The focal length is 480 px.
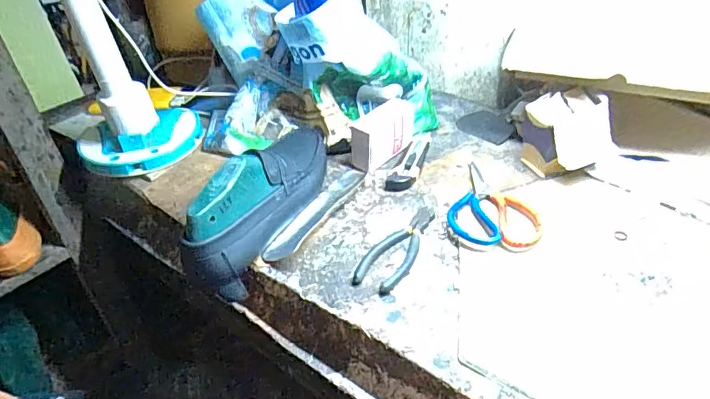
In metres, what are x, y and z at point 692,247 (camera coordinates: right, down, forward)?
(0.353, 0.050, 0.500)

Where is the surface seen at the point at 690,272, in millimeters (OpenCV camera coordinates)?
(329, 72, 469)

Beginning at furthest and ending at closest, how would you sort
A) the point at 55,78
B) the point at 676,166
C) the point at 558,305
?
the point at 55,78 → the point at 676,166 → the point at 558,305

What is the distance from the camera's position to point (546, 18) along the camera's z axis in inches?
34.30

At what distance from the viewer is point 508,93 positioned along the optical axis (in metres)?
0.918

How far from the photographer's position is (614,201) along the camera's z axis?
575 mm

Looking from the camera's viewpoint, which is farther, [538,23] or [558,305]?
[538,23]

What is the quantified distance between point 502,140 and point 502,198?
0.564 feet

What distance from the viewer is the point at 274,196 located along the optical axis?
55.3 cm

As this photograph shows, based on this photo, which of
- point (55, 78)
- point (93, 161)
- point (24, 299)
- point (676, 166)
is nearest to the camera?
point (676, 166)

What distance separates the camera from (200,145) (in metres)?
0.736

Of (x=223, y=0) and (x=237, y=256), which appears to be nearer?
(x=237, y=256)

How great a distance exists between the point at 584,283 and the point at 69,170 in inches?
30.53

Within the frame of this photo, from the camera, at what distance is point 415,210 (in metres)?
0.598

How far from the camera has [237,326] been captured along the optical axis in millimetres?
952

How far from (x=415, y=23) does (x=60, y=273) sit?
0.803m

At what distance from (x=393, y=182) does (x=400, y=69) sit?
0.569ft

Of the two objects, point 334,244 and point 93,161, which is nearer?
point 334,244

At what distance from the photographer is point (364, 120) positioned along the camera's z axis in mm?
670

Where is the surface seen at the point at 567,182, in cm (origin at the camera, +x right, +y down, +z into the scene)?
(27.7, -2.3, 62.3)

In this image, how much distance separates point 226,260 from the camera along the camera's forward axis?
1.631ft

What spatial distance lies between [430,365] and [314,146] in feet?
1.095

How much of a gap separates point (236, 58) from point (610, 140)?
543mm
